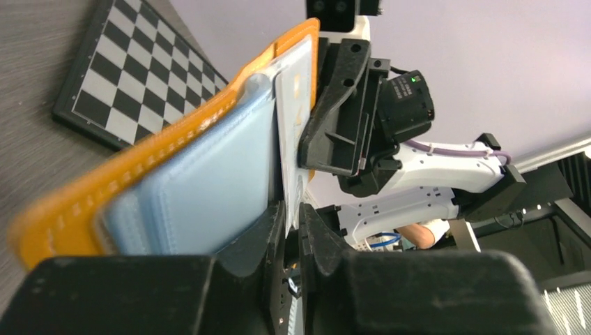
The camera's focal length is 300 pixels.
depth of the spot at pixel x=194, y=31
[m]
0.673
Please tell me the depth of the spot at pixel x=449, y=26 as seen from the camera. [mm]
638
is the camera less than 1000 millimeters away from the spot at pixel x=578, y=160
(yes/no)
No.
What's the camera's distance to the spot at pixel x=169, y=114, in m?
0.445
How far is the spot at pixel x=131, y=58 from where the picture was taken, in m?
0.420
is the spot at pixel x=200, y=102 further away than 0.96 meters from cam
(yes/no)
No.
